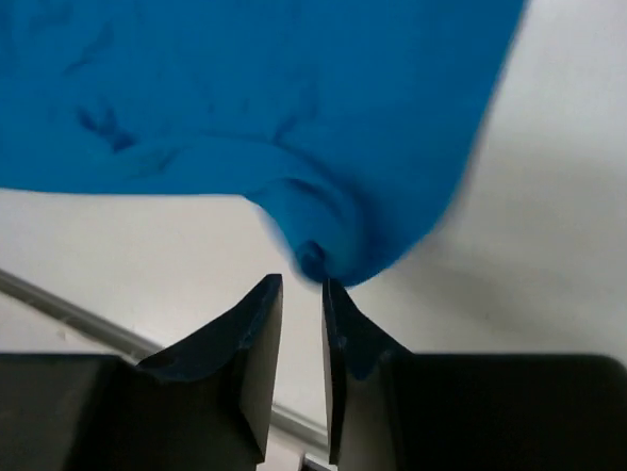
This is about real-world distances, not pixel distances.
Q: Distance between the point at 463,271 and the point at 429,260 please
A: ~19 millimetres
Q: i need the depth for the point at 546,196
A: ~190 millimetres
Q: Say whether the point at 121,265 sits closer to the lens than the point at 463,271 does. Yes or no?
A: no
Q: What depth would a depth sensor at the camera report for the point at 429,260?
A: ~227 millimetres
